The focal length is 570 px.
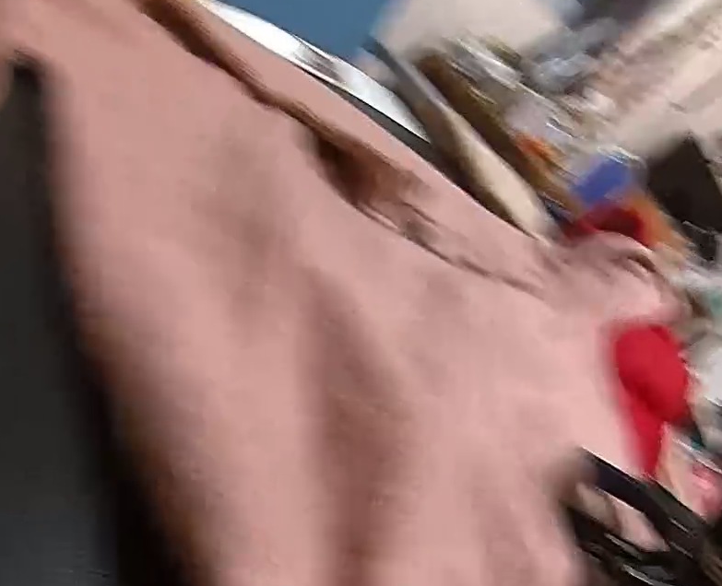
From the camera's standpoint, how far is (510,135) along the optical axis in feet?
4.791

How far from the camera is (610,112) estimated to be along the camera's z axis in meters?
1.734

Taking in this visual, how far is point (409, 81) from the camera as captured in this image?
1.085 meters

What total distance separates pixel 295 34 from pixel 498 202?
25.61 inches

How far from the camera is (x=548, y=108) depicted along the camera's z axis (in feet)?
4.946

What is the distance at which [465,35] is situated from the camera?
154.4cm

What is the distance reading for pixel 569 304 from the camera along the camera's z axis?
515 millimetres

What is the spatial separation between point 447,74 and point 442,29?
0.153 m

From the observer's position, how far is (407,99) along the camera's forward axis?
1095mm

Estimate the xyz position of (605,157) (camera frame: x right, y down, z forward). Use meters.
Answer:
(0.859, -0.517, 1.837)

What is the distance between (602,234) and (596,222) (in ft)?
0.121

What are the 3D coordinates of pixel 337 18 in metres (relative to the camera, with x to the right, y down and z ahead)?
(-0.013, -0.570, 1.081)

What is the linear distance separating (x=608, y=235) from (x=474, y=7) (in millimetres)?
1203

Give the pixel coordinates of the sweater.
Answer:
[310,334]

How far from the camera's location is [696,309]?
268.1 centimetres
